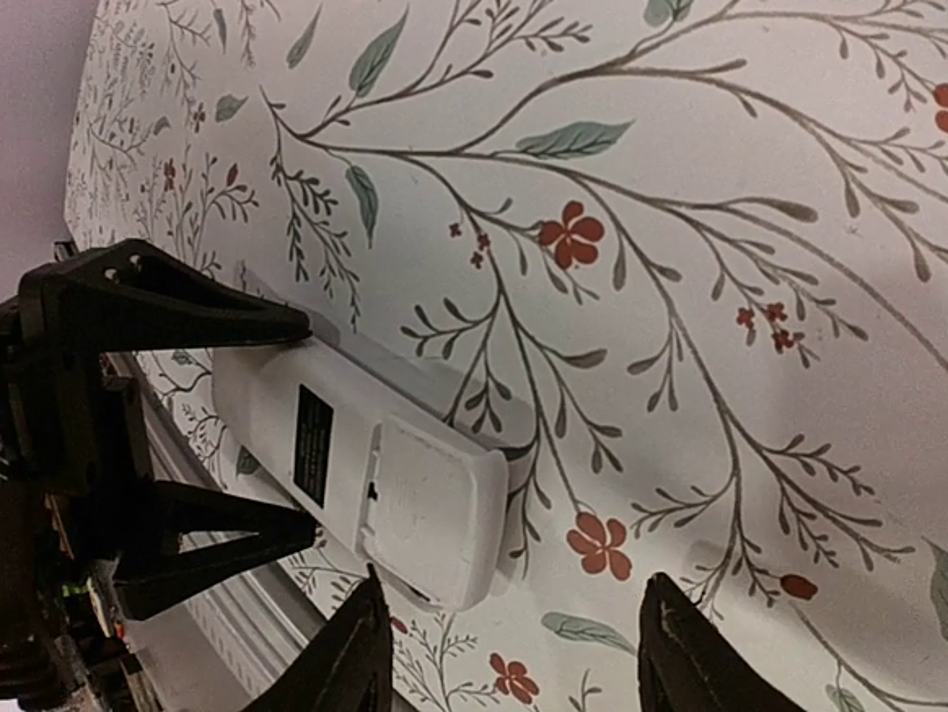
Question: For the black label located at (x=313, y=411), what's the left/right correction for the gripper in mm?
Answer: left 58

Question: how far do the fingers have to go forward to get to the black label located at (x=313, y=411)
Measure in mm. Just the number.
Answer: 69

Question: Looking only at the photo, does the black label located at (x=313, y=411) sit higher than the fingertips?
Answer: yes

